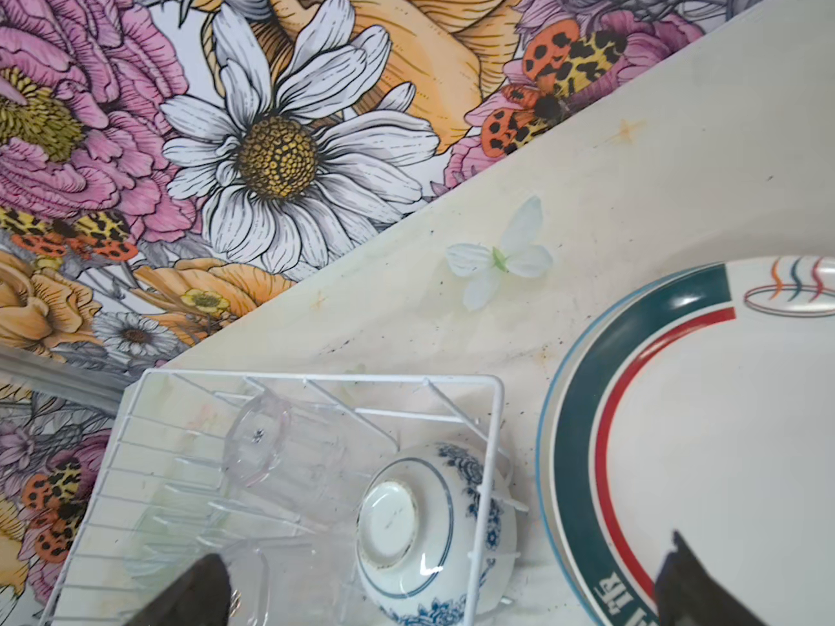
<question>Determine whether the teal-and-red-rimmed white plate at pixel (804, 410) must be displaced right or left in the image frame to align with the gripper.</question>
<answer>left</answer>
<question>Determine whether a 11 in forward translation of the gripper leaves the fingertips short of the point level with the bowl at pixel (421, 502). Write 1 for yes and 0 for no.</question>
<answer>0</answer>
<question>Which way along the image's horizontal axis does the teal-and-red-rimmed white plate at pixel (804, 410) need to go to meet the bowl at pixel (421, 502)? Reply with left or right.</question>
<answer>left</answer>
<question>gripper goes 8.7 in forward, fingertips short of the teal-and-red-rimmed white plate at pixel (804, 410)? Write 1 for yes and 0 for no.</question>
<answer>0</answer>
